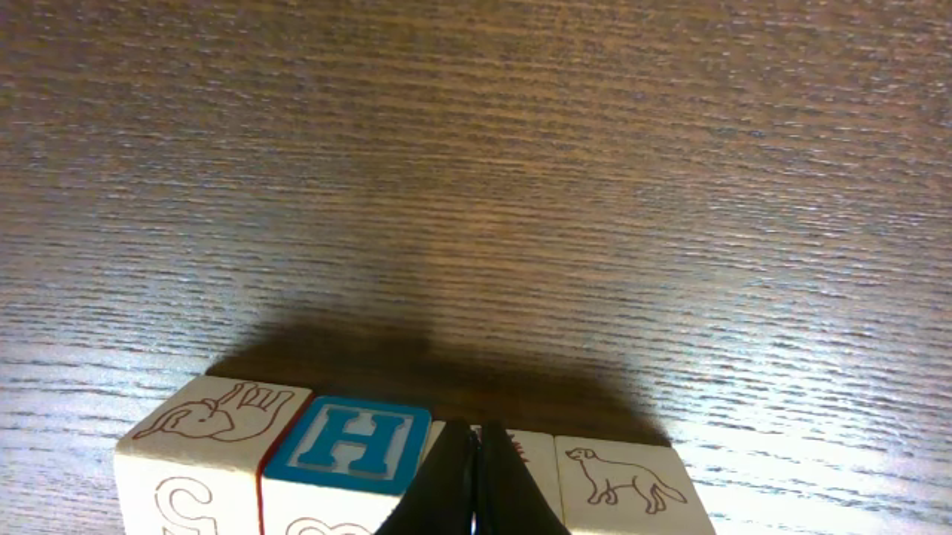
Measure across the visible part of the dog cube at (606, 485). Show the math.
Physical size ≈ 3.0 cm
Opposite edges: (561, 485), (692, 485)
Apparent size = 692 - 561 = 131 px
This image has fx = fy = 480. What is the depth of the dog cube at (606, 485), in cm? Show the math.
Depth = focal length * physical size / apparent size = 480 * 3.0 / 131 = 11.0 cm
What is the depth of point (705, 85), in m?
0.095
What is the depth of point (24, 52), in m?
0.104
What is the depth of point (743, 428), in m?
0.116
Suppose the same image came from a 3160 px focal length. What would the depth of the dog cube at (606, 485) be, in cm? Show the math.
Depth = focal length * physical size / apparent size = 3160 * 3.0 / 131 = 72.4 cm
